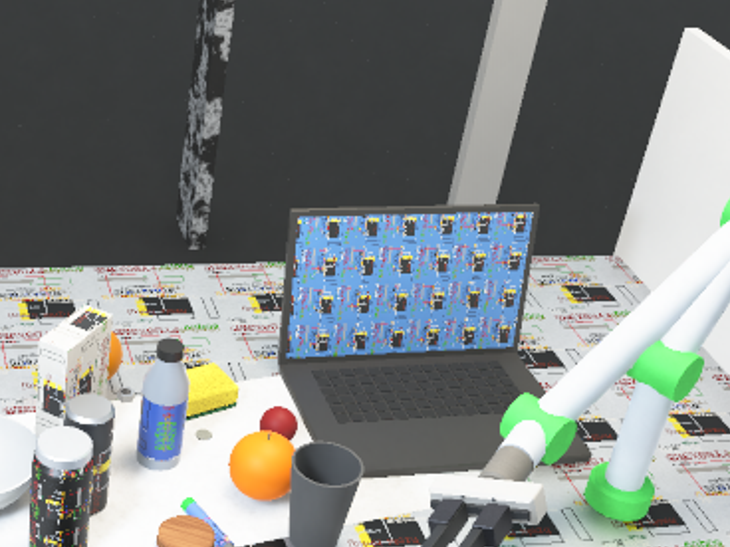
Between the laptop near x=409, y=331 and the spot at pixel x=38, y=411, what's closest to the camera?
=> spot at pixel x=38, y=411
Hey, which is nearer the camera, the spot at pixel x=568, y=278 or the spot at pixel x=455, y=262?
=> spot at pixel x=455, y=262
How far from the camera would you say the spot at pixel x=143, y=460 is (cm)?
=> 152
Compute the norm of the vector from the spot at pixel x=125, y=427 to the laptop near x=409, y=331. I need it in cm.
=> 41
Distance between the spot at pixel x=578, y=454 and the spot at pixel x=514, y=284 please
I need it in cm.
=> 26
